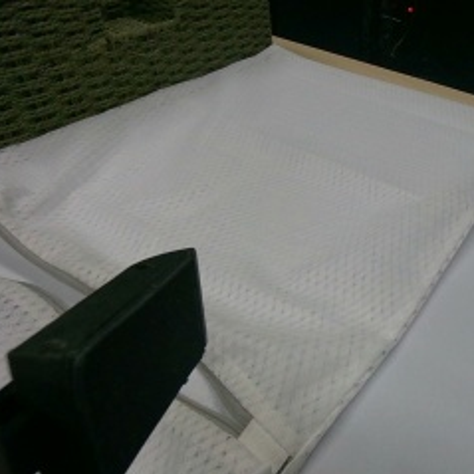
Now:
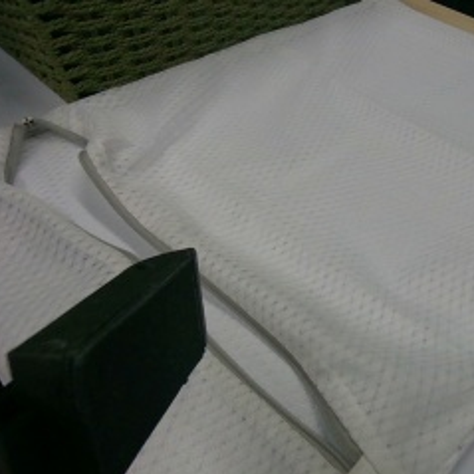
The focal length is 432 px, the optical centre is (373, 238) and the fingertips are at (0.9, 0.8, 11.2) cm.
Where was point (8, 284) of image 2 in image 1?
out of view
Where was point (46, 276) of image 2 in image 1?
out of view
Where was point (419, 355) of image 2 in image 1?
[305, 333]
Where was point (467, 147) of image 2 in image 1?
[351, 165]
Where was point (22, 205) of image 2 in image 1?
out of view
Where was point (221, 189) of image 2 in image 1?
[123, 222]
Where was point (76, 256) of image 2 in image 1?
out of view
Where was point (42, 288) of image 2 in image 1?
out of view
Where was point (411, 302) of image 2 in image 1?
[300, 294]
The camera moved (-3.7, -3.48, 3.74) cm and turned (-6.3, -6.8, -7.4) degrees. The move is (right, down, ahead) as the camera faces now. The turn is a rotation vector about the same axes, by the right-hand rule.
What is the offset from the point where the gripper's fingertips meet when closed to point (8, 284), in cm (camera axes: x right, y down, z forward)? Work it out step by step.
Match in image 1: out of view, so can't triangulate
Depth ≈ 22.2 cm
Right of the camera = (x − centre x) × depth / focal length = (8 − 373) × 22.2 / 432 = -18.8 cm
Down from the camera = (y − centre y) × depth / focal length = (284 − 238) × 22.2 / 432 = 2.4 cm
Offset = (right, down, depth) − fingertips = (-18.8, 2.4, 22.2) − (0.9, 0.8, 11.2) = (-19.7, 1.6, 11.0) cm
Between the fingers? no
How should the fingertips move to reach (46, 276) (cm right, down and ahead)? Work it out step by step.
Match in image 1: out of view, so can't triangulate
Depth ≈ 22.6 cm
Right of the camera ≈ -17.3 cm
Down from the camera ≈ 2.0 cm
Offset = (right, down, depth) − fingertips = (-17.3, 2.0, 22.6) − (0.9, 0.8, 11.2) = (-18.2, 1.2, 11.4) cm
Between the fingers? no
